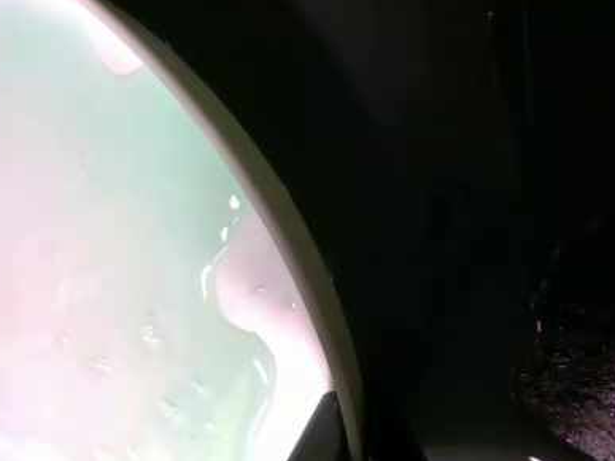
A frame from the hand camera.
Which of these is closer to the viewer: the wet black tray @ (611, 199) or the point at (8, 364)? Reply in plain English. -> Depth-wise, of the wet black tray @ (611, 199) and the point at (8, 364), the nearer is the wet black tray @ (611, 199).
Who's closer to the camera, the point at (353, 65) or the point at (21, 391)? Reply in plain English. -> From the camera's viewpoint, the closer of the point at (353, 65) and the point at (21, 391) is the point at (353, 65).
How much further from the camera does the point at (67, 425) appear to be than the point at (70, 72) in centimeters? Reply in plain English. -> The range offset of the point at (67, 425) beyond the point at (70, 72) is 3.5 cm.
Find the depth of the point at (89, 167). Report lengths in centimeters. Reply in plain English. -> The camera is separated from the point at (89, 167) by 11.3 cm.
